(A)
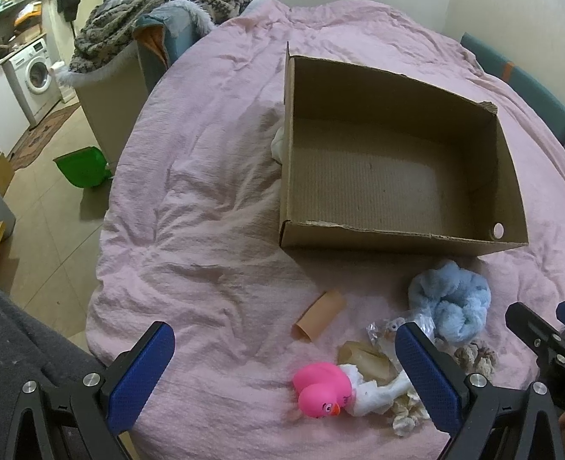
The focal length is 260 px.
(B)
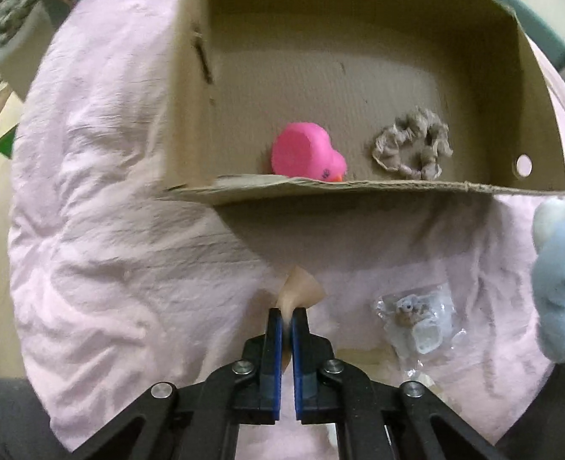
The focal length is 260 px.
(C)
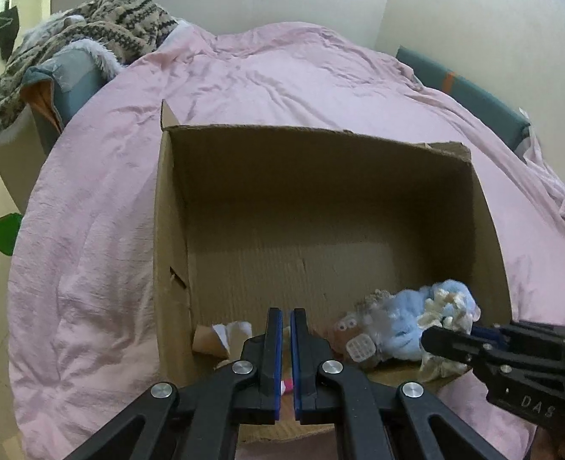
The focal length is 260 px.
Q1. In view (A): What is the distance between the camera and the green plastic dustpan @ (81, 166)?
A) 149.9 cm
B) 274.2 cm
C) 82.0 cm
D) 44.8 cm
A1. C)

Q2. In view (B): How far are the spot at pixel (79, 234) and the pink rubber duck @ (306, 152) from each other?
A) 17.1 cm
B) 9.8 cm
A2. A)

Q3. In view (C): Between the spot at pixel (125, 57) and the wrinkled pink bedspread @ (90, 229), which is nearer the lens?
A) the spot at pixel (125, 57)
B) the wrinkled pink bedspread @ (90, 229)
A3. B)

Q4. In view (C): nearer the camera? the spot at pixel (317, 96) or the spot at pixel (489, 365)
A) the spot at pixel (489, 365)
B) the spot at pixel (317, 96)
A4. A)

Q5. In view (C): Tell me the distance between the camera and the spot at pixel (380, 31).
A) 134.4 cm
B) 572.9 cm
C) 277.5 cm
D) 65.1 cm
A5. A)

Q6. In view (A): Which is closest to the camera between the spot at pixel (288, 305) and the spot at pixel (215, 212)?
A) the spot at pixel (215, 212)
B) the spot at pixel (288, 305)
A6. B)

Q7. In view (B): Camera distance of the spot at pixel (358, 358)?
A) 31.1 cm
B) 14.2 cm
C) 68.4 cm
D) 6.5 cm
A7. B)

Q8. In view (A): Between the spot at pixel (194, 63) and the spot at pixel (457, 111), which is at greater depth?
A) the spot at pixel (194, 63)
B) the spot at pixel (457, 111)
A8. A)

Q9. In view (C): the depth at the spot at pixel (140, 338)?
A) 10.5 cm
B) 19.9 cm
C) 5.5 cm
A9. B)

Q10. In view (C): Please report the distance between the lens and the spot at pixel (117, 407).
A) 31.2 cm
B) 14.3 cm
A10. B)

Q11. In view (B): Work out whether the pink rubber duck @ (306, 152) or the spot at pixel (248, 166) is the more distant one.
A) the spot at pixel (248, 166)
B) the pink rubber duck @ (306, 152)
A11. A)

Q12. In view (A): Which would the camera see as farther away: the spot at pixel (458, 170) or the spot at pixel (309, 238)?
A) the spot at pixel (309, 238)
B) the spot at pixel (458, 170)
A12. B)

